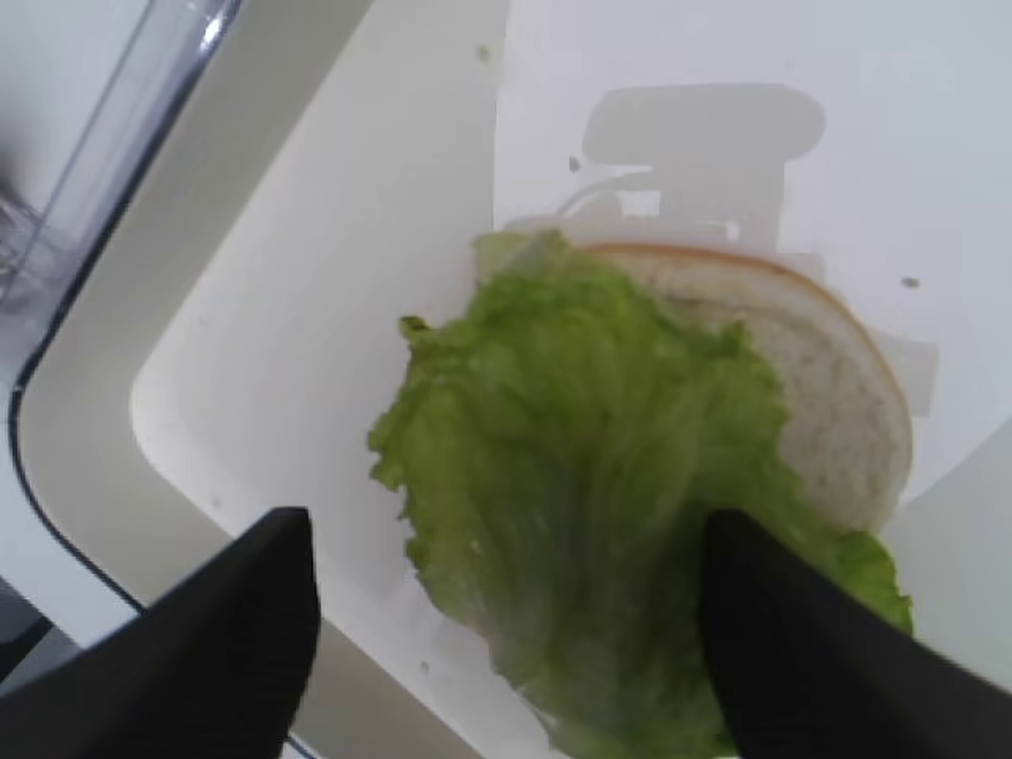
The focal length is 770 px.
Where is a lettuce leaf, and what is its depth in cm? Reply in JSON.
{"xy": [566, 430], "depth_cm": 12.0}
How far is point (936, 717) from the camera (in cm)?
6.7
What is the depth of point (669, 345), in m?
0.12
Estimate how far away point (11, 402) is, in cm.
16.1
